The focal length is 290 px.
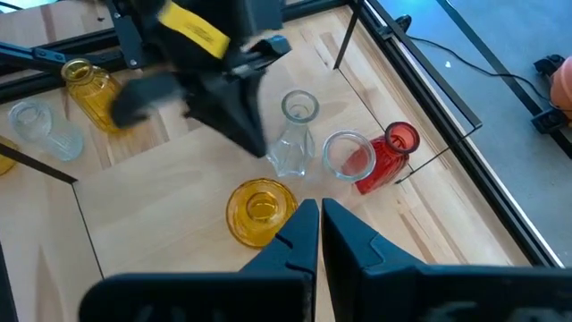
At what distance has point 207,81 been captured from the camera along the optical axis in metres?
0.23

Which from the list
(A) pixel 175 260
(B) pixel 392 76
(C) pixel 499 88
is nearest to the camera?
(A) pixel 175 260

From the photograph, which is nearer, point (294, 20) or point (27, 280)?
point (27, 280)

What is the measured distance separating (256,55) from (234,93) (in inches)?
2.42

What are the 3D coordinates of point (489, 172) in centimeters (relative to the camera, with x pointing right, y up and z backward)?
(30.7, -1.7, -44.7)

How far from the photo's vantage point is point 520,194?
139.9 cm

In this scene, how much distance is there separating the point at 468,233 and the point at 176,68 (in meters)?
0.44

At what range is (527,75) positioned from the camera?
1686mm

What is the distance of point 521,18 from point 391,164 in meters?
2.27

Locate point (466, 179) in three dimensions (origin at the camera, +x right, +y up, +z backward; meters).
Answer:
(0.279, -0.029, -0.459)

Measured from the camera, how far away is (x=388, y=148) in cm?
31.4

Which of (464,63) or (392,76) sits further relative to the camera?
(464,63)

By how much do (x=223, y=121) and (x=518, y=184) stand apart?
1.66 meters

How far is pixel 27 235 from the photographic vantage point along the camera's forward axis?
14.71 inches

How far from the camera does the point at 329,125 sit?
1.388ft

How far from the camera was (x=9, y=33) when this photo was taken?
48.5cm

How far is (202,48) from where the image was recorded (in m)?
0.22
